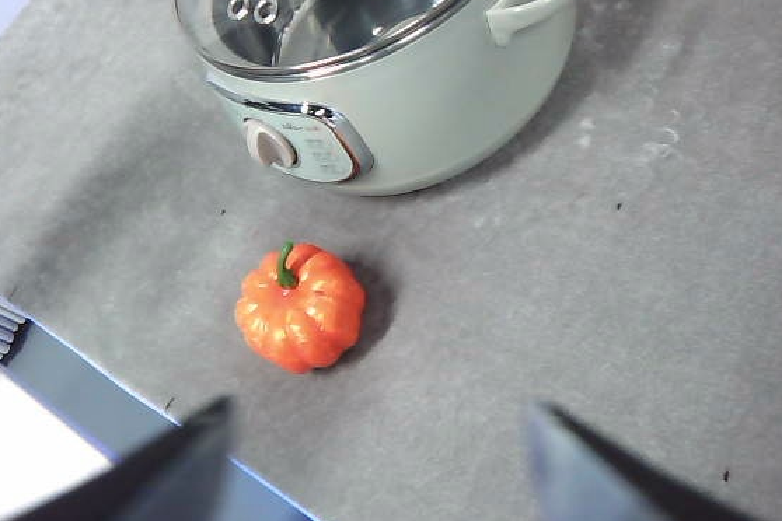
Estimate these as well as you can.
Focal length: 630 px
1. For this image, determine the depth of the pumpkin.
Approx. 38.2 centimetres.
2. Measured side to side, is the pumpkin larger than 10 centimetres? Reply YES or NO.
NO.
